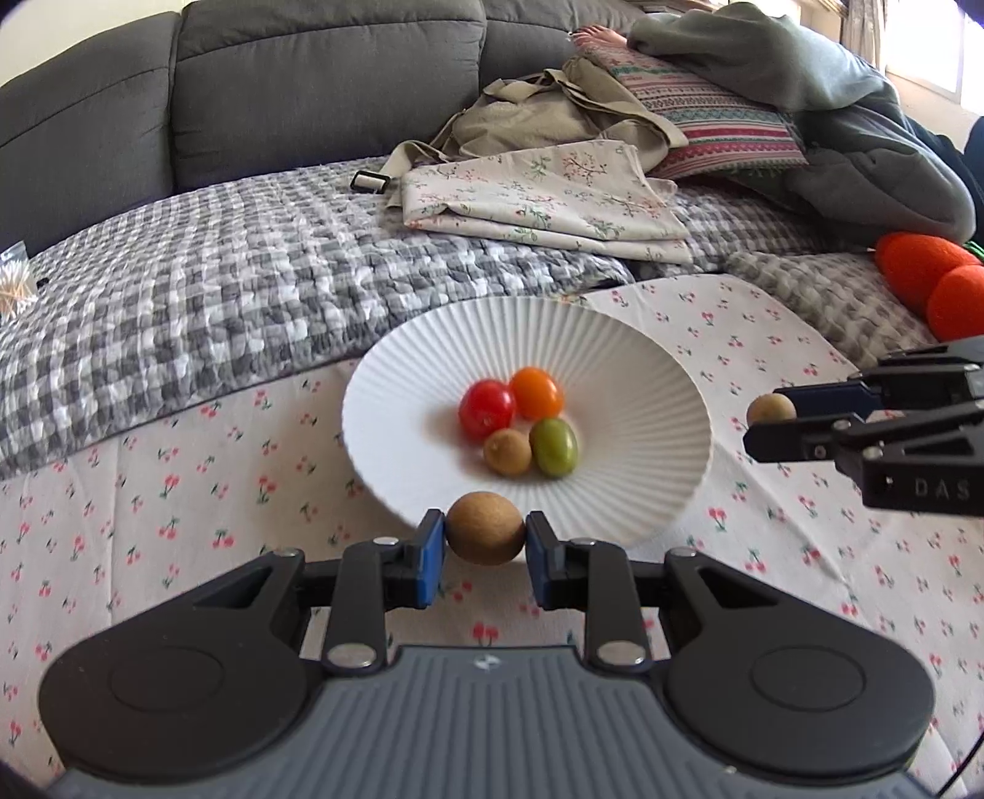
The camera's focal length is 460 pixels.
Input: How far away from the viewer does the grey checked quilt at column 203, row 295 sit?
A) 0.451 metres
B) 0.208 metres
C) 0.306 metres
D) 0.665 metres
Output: C
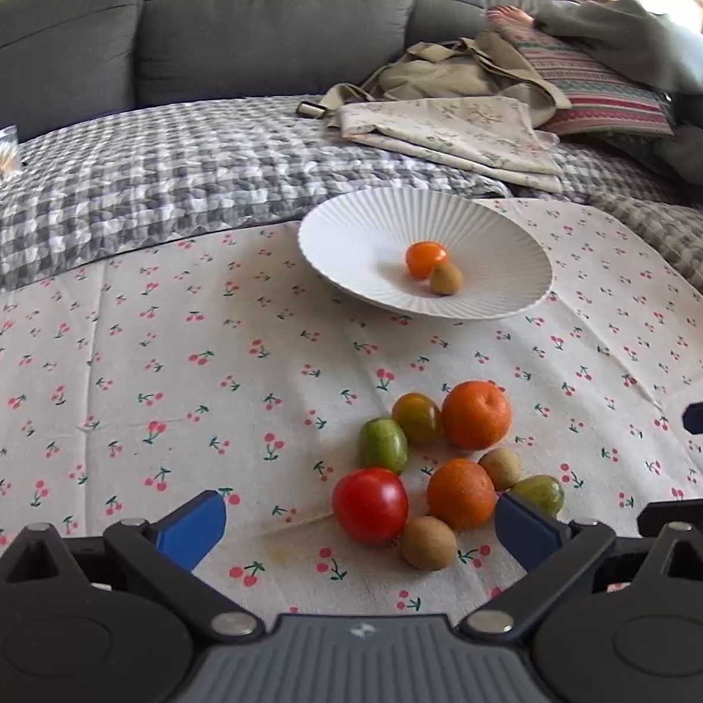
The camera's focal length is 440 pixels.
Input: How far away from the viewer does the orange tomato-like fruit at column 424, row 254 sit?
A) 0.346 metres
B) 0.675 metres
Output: A
